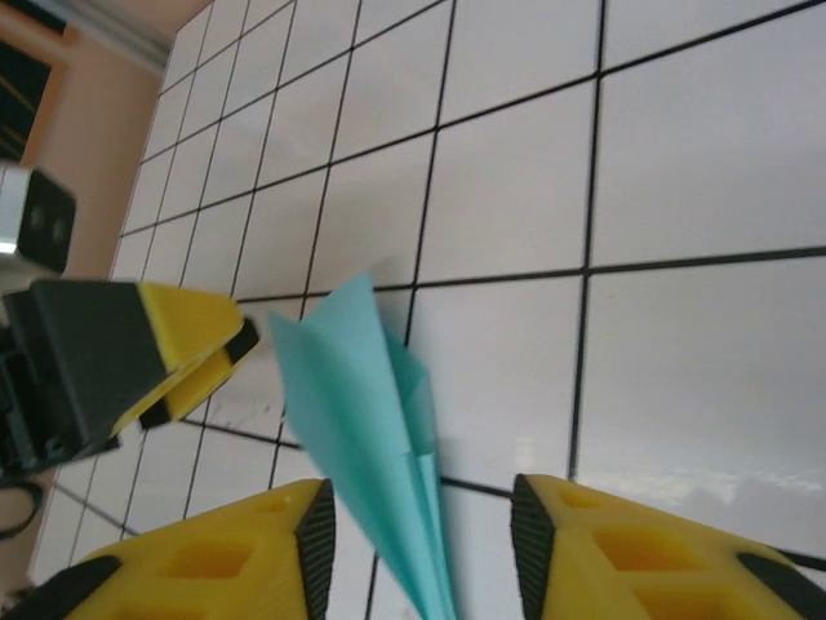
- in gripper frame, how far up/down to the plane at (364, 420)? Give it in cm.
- Down 9.1cm.
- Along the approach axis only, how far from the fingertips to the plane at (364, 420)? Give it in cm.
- About 14.0cm.
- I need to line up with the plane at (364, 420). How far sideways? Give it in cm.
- Left 2.7cm.
